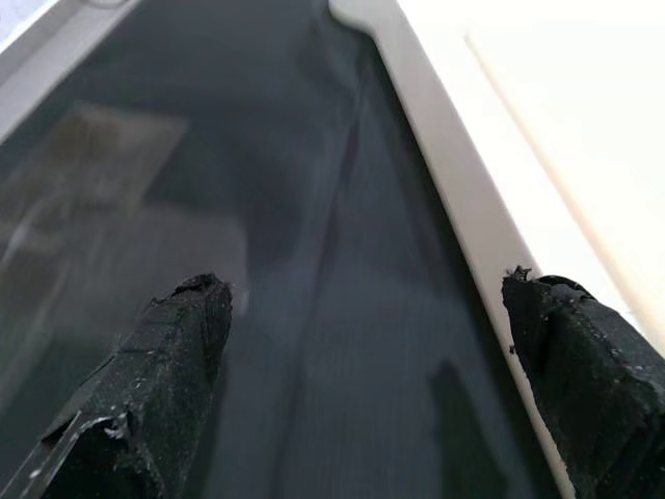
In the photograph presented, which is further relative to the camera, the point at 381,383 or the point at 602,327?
the point at 381,383

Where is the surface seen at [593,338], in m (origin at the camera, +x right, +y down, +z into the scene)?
(0.044, 0.016, 0.070)

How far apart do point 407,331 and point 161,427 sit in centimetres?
8.9

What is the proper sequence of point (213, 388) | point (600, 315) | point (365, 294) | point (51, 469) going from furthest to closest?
1. point (365, 294)
2. point (213, 388)
3. point (600, 315)
4. point (51, 469)

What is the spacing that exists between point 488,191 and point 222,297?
8.9 centimetres

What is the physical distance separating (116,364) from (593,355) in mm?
77

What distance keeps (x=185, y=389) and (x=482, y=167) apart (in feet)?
0.367

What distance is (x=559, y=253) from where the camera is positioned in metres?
0.115

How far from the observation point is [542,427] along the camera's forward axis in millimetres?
104

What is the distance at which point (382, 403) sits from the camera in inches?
4.86

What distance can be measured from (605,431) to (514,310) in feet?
0.122

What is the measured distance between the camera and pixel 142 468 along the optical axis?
0.061 metres

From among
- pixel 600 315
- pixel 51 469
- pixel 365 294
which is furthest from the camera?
pixel 365 294

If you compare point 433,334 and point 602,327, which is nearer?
point 602,327

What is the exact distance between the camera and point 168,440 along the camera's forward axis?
6.7cm

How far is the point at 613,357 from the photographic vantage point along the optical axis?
6.6 cm

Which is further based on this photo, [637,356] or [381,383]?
[381,383]

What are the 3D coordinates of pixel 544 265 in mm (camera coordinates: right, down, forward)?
(57, 5, 113)

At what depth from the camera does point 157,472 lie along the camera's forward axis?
0.064m

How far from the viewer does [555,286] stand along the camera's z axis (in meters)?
0.086

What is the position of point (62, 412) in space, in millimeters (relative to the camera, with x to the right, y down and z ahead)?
(-39, 24, 60)

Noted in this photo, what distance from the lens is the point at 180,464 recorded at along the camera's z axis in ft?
0.231
